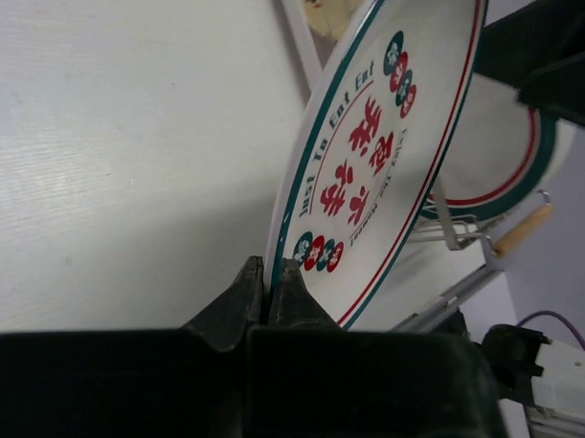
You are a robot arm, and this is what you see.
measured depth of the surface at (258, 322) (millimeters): 86
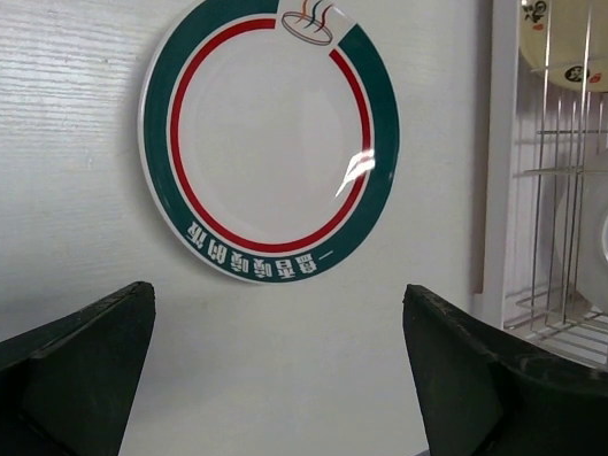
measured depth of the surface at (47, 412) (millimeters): 85
